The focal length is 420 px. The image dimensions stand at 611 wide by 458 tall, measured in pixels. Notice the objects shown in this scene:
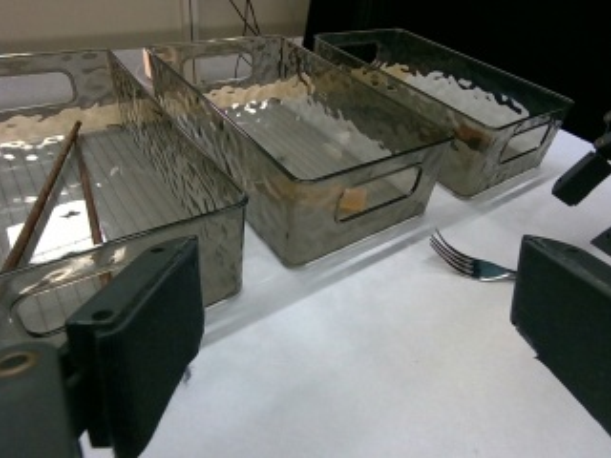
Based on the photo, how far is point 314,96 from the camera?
0.46 meters

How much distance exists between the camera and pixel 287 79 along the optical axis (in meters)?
0.49

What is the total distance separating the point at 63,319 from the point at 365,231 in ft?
0.68

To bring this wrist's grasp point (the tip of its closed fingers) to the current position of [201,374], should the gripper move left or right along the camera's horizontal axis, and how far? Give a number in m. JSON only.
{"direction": "left", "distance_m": 0.072}

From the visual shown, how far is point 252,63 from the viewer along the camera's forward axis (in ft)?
1.56

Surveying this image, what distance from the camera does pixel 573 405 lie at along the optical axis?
23.5 centimetres

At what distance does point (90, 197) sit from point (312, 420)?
9.41 inches

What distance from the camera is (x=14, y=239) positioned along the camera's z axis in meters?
0.29

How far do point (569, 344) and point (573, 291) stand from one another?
11 mm

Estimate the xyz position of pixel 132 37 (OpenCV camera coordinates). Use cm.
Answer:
(-51.9, -57.9, 127.0)

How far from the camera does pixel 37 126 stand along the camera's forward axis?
386 millimetres

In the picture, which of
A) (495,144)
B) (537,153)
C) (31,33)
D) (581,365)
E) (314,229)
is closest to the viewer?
(581,365)

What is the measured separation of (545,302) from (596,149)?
267mm

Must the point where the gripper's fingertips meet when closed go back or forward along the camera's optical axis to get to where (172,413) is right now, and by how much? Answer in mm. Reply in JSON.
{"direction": "forward", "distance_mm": 100}

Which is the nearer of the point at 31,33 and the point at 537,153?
the point at 537,153

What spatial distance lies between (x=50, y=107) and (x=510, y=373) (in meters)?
0.43

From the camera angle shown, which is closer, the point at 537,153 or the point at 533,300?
the point at 533,300

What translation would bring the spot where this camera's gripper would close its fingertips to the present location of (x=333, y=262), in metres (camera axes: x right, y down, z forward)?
(0.006, 0.017, 0.197)

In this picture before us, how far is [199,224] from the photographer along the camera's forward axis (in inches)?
8.52

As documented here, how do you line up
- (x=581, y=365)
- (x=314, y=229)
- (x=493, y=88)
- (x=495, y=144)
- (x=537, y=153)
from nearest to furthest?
1. (x=581, y=365)
2. (x=314, y=229)
3. (x=495, y=144)
4. (x=537, y=153)
5. (x=493, y=88)

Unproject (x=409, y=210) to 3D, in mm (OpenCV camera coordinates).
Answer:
(88, -15, 347)

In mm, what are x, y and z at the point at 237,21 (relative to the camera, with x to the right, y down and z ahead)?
(-232, -716, 1439)

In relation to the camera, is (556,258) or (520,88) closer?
(556,258)

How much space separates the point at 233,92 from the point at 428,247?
29.1cm

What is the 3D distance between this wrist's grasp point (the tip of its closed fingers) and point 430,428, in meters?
0.15

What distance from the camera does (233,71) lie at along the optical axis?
46.7 cm

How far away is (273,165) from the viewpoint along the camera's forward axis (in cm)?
26.6
